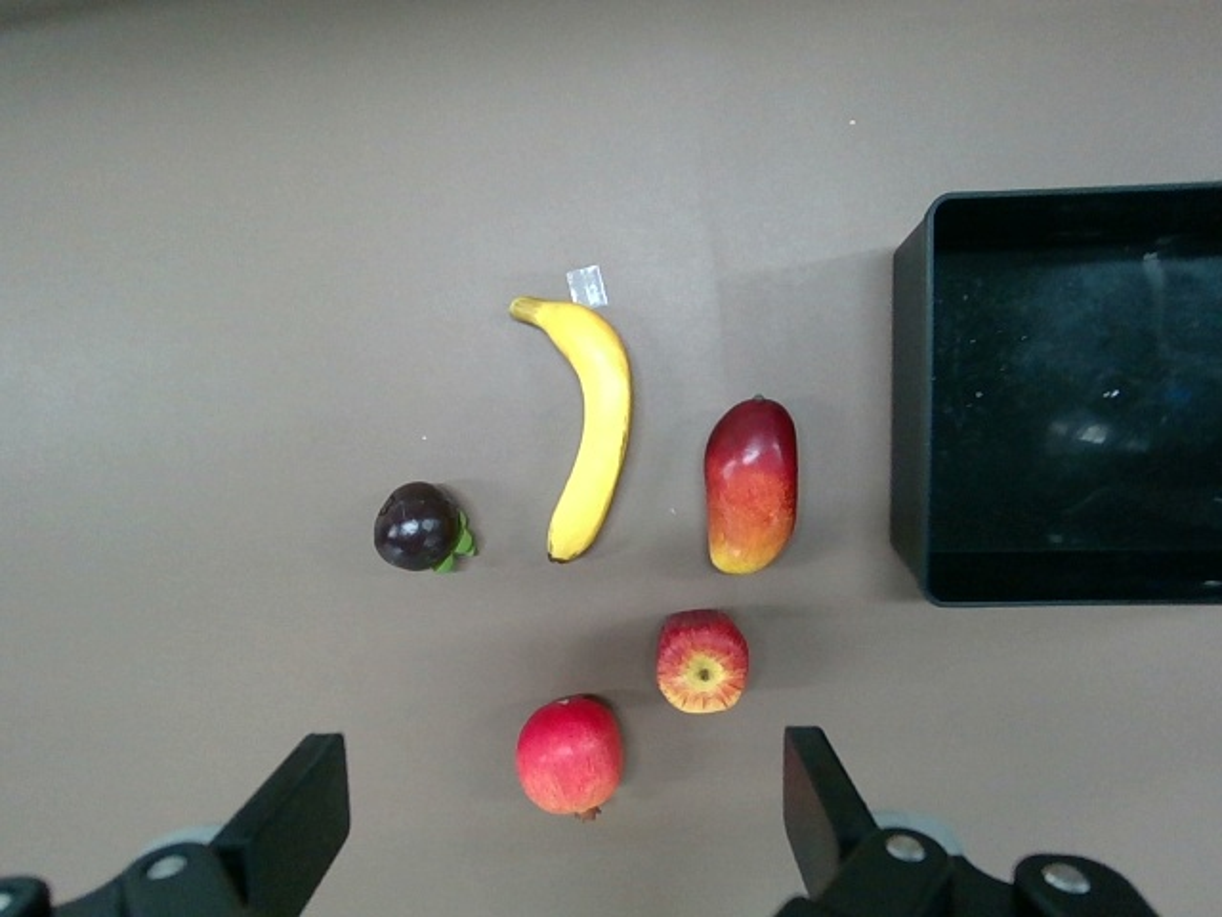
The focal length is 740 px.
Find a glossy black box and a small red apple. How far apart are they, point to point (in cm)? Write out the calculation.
Glossy black box: pixel (1058, 316), depth ≈ 50.8 cm
Small red apple: pixel (701, 644), depth ≈ 49.4 cm
Gap in the image plane ≈ 33.4 cm
Depth gap = 50.8 − 49.4 = 1.4 cm
Total distance = √(gap in the image plane² + depth gap²) = √(33.4² + 1.4²) = 33.4 cm
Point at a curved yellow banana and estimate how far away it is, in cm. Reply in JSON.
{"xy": [579, 333], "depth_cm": 50.5}
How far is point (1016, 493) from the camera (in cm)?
52.3
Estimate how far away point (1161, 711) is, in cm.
53.3
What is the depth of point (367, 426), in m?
0.55
